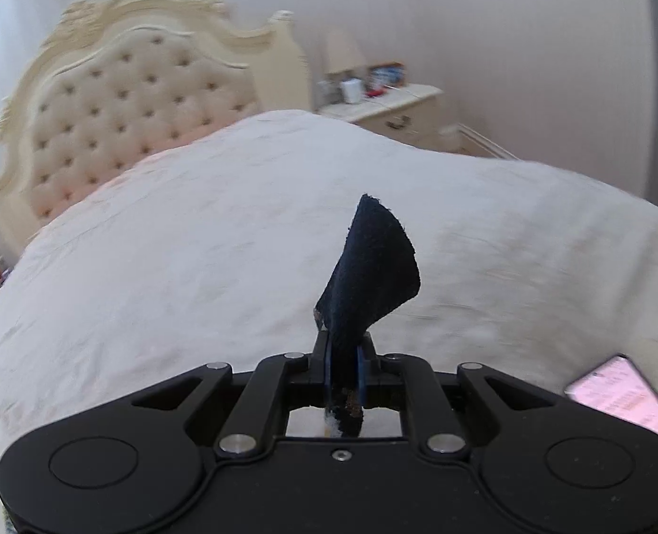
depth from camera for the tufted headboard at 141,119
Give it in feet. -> 4.3
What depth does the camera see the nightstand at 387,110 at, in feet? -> 4.5
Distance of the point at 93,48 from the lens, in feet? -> 3.6
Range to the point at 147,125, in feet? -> 4.4
